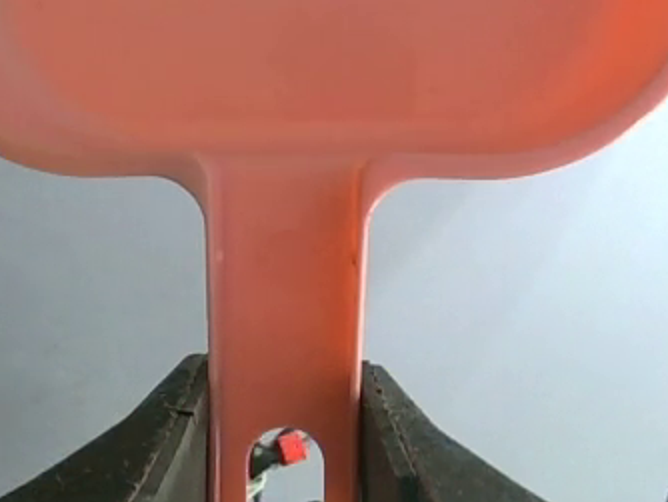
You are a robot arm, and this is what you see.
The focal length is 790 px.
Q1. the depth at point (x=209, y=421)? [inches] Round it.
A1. around 5in

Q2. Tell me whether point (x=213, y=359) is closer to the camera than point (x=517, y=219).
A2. yes

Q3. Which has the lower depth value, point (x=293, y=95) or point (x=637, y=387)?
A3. point (x=293, y=95)

